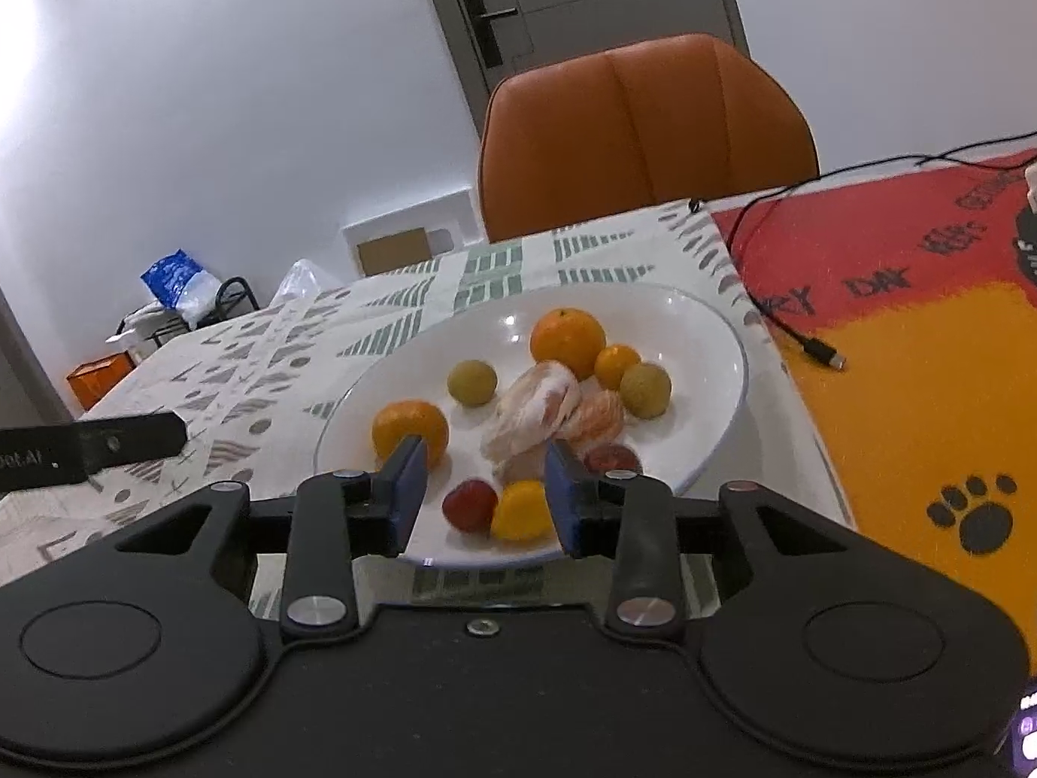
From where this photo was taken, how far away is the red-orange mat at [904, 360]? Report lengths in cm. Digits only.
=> 23.4
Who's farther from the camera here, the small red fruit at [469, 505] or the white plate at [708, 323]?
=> white plate
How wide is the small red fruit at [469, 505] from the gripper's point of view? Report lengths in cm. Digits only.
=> 2.1
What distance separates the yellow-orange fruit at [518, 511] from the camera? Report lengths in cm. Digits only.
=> 21.2
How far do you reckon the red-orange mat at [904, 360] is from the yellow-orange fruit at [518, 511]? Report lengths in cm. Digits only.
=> 21.5
